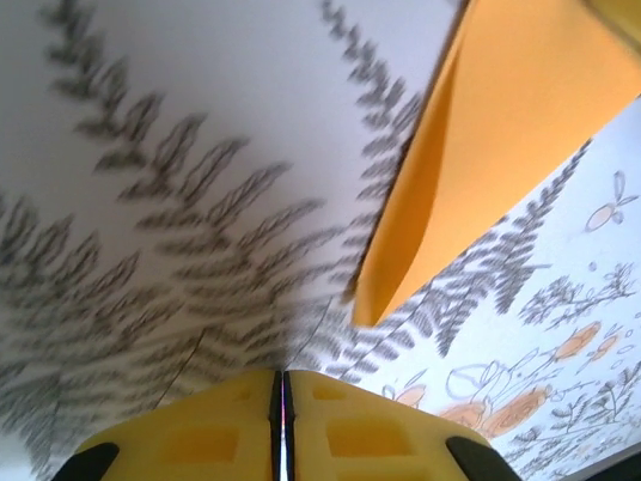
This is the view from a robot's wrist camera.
Input: How far laterally do the gripper fingers have to travel to be aligned with the creased orange paper at (x=535, y=74)?
Output: Roughly 4cm right.
Input: In the wrist cam, what up/down offset separates the end effector's pointing axis from the creased orange paper at (x=535, y=74)?
Output: Approximately 6cm up.
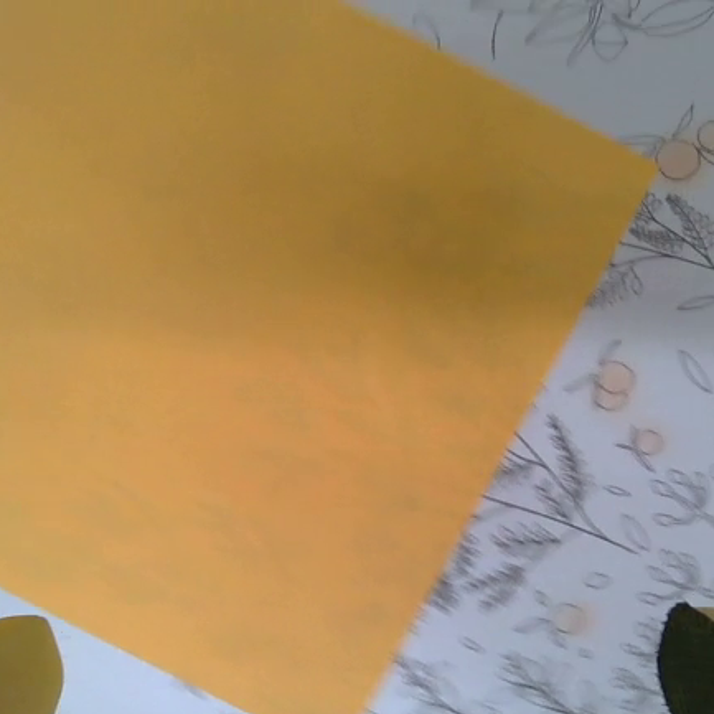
Input: How far laterally do the gripper fingers have to travel to be aligned with the paper at (x=216, y=289)?
Output: Roughly 4cm left.
Input: In the wrist cam, what up/down offset separates the end effector's pointing axis from the paper at (x=216, y=289)?
Output: Approximately 2cm up.
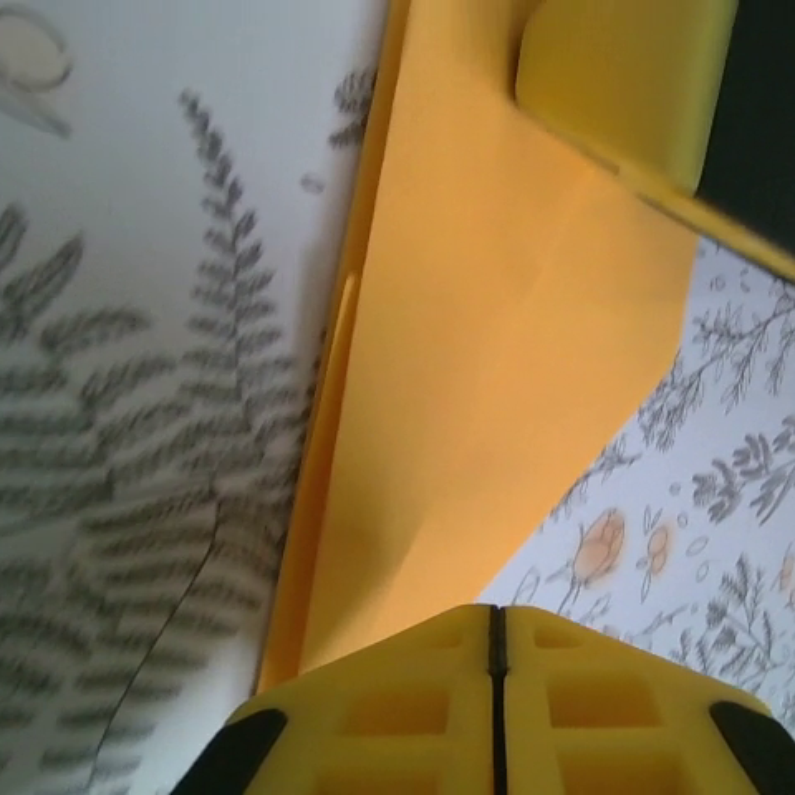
Input: How far laterally do the gripper fingers have to travel to be aligned with the paper at (x=154, y=153)?
Output: Roughly 4cm left.
Input: In the wrist cam, what up/down offset separates the end effector's pointing axis from the paper at (x=154, y=153)?
Output: Approximately 6cm up.
